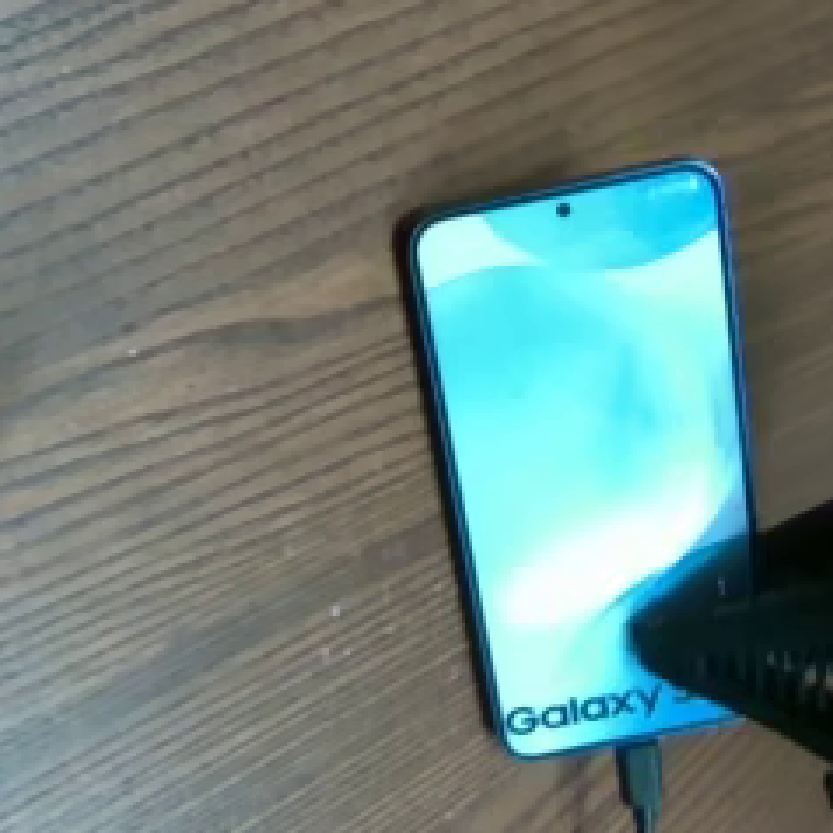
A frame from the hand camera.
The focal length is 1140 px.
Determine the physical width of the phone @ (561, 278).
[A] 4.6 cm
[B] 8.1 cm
B

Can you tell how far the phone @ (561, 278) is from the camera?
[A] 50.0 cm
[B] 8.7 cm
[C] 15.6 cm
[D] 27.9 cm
D

